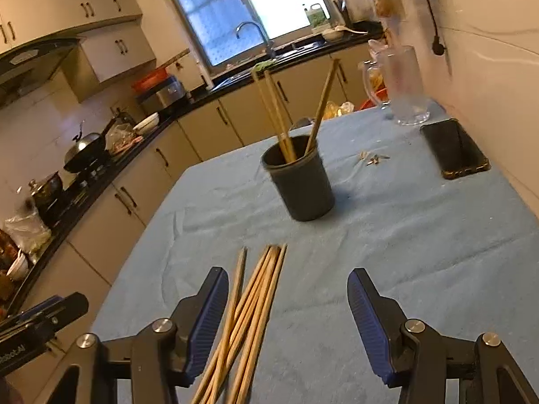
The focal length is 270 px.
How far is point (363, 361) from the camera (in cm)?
20.9
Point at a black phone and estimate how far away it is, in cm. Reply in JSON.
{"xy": [457, 155], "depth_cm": 35.4}
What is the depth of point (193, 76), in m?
2.020
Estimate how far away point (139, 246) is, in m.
0.534
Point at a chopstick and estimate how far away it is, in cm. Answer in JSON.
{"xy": [220, 366], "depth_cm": 24.7}
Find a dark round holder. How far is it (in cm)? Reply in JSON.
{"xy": [302, 183], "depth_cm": 35.6}
